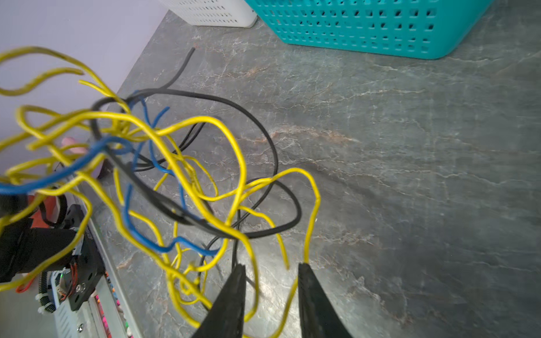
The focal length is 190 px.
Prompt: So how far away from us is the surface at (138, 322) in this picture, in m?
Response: 0.247 meters

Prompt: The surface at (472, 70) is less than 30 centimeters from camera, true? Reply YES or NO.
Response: YES

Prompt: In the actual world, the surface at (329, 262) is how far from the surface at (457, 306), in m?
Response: 0.082 meters

